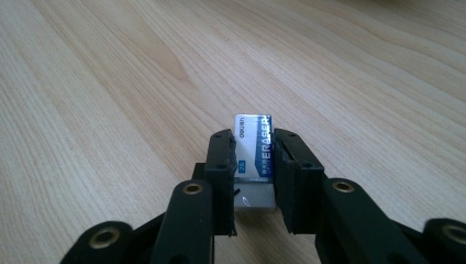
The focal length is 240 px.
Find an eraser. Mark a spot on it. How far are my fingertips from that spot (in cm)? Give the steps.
Where the fingertips would meet: pixel (251, 145), depth ≈ 11.2 cm
Eraser: pixel (254, 197), depth ≈ 8.1 cm
Forward = object depth - fingertip depth = 8.1 - 11.2 = -3.1 cm
Right of the fingertips ≈ -0.1 cm
Down from the fingertips ≈ 1.6 cm
Distance = sqrt(forward^2 + right^2 + down^2) = sqrt((-3.1)^2 + (-0.1)^2 + 1.6^2) = 3.5 cm
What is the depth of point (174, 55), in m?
0.147
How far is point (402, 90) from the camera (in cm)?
12.8
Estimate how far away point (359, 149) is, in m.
0.114
